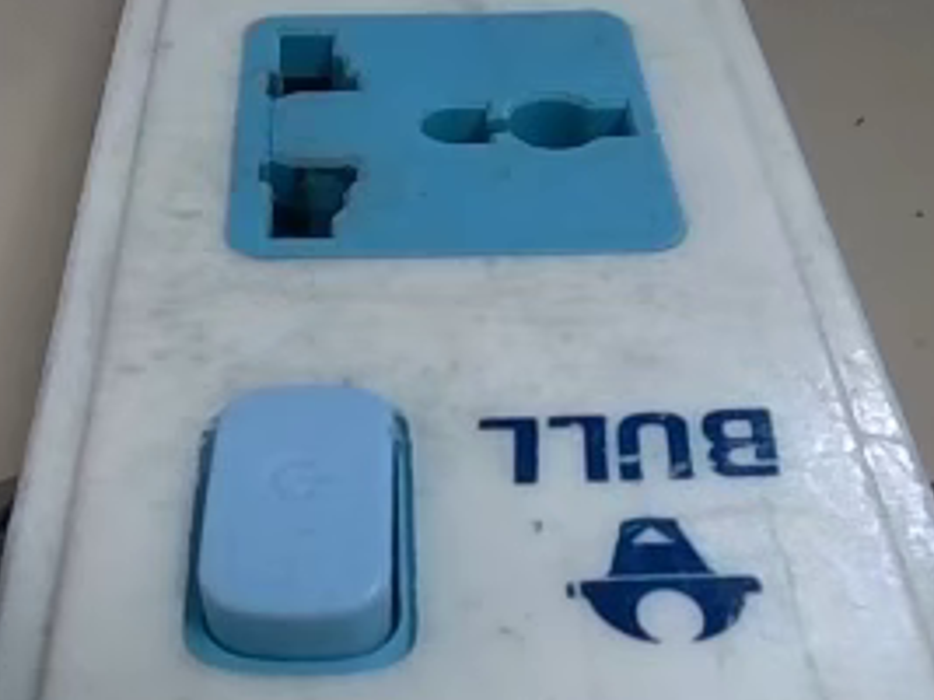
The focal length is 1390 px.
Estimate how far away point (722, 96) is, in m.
0.111
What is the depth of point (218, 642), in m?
0.075
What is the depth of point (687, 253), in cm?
9.7
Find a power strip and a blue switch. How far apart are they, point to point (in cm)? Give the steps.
Power strip: pixel (491, 670), depth ≈ 7.4 cm
Blue switch: pixel (302, 519), depth ≈ 7.7 cm
Gap across the image ≈ 1.3 cm
Depth gap = 7.7 - 7.4 = 0.3 cm
Straight-line distance = √(gap across the image² + depth gap²) = √(1.3² + 0.3²) = 1.3 cm
